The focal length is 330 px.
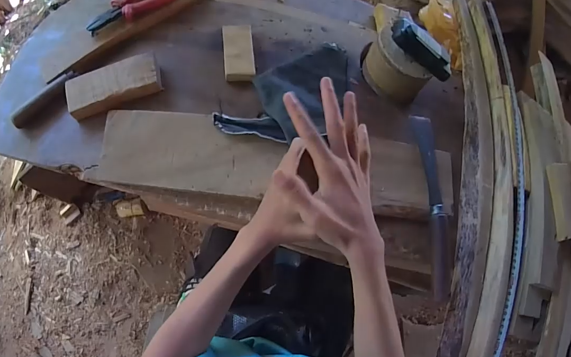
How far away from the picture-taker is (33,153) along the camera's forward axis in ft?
1.192

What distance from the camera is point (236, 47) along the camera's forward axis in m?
0.446

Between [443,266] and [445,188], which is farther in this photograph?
[445,188]

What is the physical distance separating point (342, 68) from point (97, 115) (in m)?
0.367

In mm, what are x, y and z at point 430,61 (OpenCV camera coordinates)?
(220, -166, 423)

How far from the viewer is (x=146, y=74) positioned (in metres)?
0.400

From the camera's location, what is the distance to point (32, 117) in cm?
36.6

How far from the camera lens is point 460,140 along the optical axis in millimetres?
504

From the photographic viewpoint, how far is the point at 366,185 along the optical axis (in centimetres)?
31.7

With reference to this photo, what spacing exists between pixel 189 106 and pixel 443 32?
0.555 meters

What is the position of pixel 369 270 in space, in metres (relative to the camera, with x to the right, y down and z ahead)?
(0.081, 0.082, 0.290)

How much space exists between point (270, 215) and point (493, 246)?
1.192ft

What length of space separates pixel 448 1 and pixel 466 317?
0.649 m

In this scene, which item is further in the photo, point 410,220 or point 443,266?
point 410,220

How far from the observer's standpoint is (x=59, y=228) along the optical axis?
105.5cm

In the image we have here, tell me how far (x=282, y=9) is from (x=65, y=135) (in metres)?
0.411

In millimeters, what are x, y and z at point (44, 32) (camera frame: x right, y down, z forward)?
(-403, -270, 415)

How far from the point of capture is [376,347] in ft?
0.972

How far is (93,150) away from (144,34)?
0.655 ft

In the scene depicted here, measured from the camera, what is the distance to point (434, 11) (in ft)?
1.907
